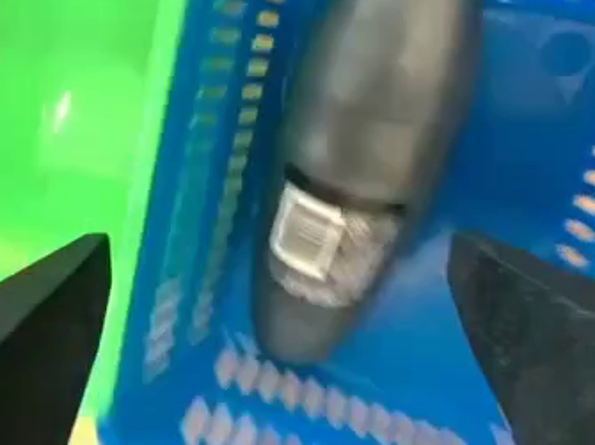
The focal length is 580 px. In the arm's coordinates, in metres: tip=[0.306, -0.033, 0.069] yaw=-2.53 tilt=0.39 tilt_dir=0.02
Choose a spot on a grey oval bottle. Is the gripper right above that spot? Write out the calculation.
Grey oval bottle: pixel (357, 142)
Going straight down, the gripper lands at: (335, 220)
Gap right in the image ≈ 0.005 m
Gap up in the image ≈ 0.021 m
Image right, in the arm's axes = (cos(yaw), sin(yaw)) = (cos(-2.53), sin(-2.53)) = (-0.819, -0.574)
Image up, in the arm's axes = (-sin(yaw), cos(yaw)) = (0.574, -0.819)
Move = gap right * image right + gap up * image up = 0.005 * (-0.819, -0.574) + 0.021 * (0.574, -0.819) = (0.008, -0.020) m
New position = tip + move = (0.306, -0.033) + (0.008, -0.020) = (0.314, -0.053) m
Length of the move = sqrt(0.008^2 + (-0.020)^2) = 0.022 m
Lined up (within 0.02 m)? 0.022 >= 0.02, so no
